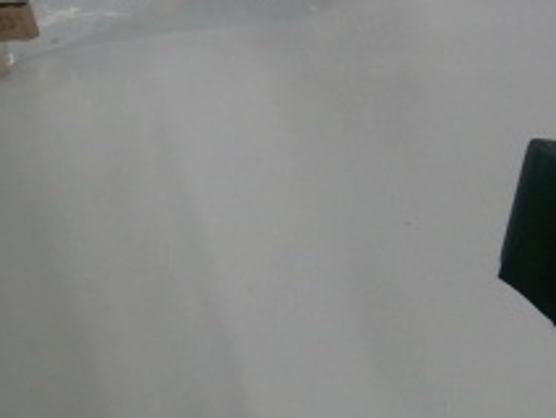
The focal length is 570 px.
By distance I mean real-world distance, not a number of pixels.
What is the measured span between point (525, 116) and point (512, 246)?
0.22 m

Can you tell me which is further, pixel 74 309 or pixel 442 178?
pixel 442 178

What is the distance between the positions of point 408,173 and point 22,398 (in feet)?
0.67

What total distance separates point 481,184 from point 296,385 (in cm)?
12.8

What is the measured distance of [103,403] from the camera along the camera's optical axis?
0.801ft

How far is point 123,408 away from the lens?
24.6cm

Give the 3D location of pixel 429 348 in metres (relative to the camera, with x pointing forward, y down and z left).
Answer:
(0.276, 0.063, -0.067)

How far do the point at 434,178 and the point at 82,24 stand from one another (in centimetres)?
18.3

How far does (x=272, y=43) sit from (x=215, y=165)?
6.6 centimetres

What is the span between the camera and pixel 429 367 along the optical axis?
275mm

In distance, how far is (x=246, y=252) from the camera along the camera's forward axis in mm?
262

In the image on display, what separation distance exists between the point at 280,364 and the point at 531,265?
18.1cm

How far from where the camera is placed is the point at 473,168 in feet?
0.94

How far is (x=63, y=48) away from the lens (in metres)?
0.25

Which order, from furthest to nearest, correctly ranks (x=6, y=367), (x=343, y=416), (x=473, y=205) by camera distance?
(x=473, y=205), (x=343, y=416), (x=6, y=367)

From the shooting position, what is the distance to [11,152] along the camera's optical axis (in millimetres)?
243

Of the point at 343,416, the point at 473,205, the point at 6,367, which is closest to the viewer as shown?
the point at 6,367

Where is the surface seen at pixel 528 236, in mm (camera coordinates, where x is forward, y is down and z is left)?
(95, 4, -38)

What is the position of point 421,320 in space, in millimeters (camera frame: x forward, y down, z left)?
(276, 50, -64)

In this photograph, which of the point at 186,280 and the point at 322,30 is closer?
the point at 186,280

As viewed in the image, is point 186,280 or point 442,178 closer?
point 186,280

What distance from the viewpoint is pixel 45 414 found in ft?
0.79

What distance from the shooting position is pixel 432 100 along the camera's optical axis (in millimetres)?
286
